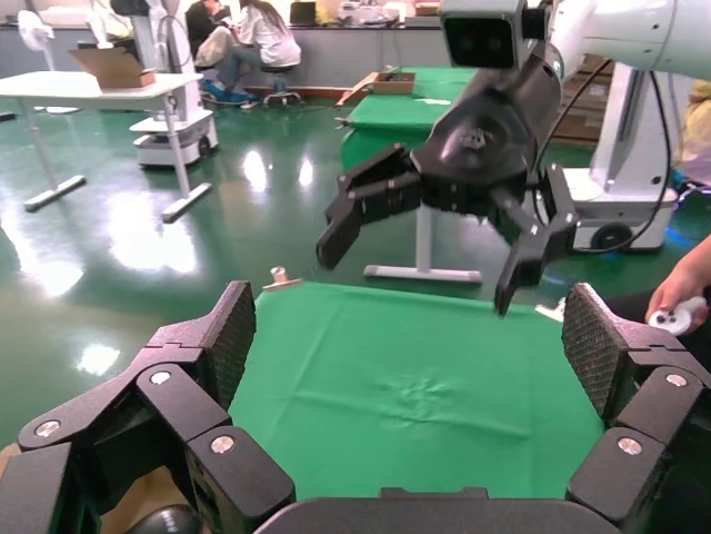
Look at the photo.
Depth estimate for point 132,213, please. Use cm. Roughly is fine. 299cm.
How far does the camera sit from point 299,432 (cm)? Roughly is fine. 66cm.
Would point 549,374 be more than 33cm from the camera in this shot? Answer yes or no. Yes.
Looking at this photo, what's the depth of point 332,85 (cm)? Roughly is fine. 524cm.
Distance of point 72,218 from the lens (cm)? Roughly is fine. 296cm.
